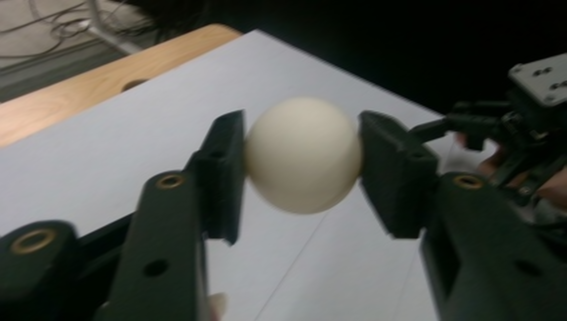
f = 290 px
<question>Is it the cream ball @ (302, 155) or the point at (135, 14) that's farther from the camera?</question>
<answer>The point at (135, 14)</answer>
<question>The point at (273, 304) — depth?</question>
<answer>0.23 metres</answer>
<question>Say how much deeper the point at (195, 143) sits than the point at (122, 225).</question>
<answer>0.26 metres</answer>
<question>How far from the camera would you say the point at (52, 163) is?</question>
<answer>0.29 metres</answer>
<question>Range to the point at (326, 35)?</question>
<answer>1.15 metres</answer>
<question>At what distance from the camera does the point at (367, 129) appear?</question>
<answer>0.11 metres</answer>
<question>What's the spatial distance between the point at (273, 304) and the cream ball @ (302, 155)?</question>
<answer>0.18 metres</answer>
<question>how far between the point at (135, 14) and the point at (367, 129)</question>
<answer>2.40 metres</answer>
